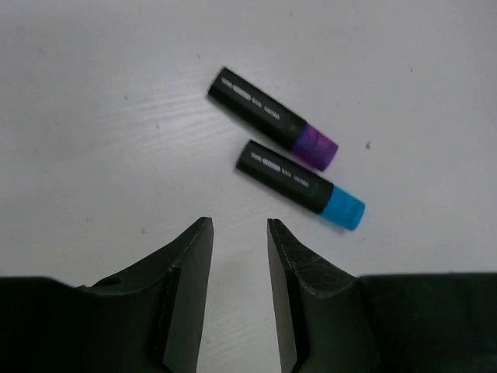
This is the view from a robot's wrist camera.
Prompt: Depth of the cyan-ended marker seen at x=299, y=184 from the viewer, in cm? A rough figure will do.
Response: roughly 22 centimeters

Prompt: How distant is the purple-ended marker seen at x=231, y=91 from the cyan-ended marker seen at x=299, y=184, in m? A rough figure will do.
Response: roughly 0.08 meters

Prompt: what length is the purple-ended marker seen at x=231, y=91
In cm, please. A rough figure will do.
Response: roughly 10 centimeters

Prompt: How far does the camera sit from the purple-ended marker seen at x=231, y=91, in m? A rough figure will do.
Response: roughly 0.21 meters

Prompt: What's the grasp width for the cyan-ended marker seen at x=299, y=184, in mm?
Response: roughly 25 millimeters

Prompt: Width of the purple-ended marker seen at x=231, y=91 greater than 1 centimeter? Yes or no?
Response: yes

